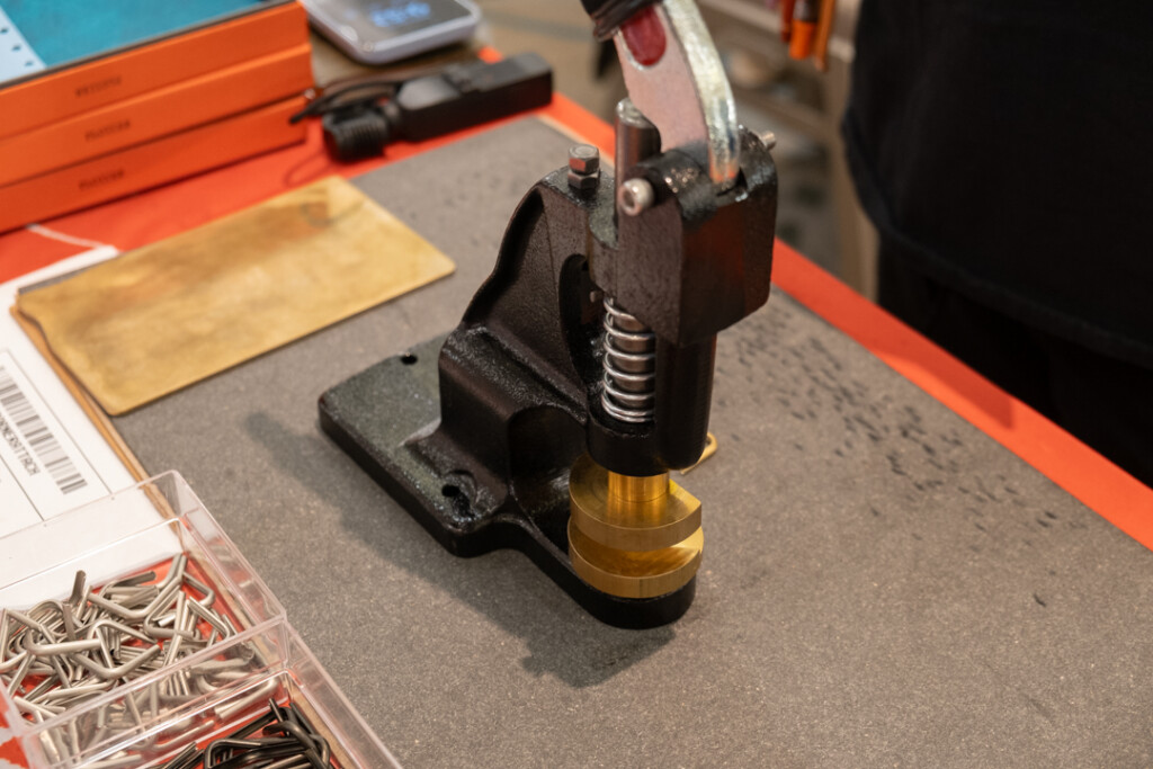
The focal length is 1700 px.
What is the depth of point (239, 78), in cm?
79.8
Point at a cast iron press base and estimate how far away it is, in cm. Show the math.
Position in the image: (450, 492)
Opposite edges: (337, 385), (666, 624)
Apparent size = √((666 − 337)² + (624 − 385)²) = 407 px
Real size ≈ 15.2 cm
Distance = focal length × real size / apparent size = 1700 × 15.2 / 407 = 63.5 cm
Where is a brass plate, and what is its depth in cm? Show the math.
Position in the image: (229, 291)
Opposite edges: (52, 349), (419, 235)
Apparent size = √((419 − 52)² + (349 − 235)²) = 384 px
Real size ≈ 16.6 cm
Distance = focal length × real size / apparent size = 1700 × 16.6 / 384 = 73.5 cm
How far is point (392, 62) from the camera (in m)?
0.89
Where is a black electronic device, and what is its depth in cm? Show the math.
Position in the image: (435, 104)
Opposite edges: (324, 134), (550, 74)
Apparent size = √((550 − 324)² + (134 − 74)²) = 234 px
Real size ≈ 11.6 cm
Distance = focal length × real size / apparent size = 1700 × 11.6 / 234 = 84.3 cm
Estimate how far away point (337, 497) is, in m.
0.65
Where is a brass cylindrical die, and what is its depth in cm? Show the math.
Position in the image: (632, 531)
Opposite edges: (569, 486), (693, 574)
Apparent size = √((693 − 569)² + (574 − 486)²) = 152 px
Real size ≈ 5.2 cm
Distance = focal length × real size / apparent size = 1700 × 5.2 / 152 = 58.2 cm
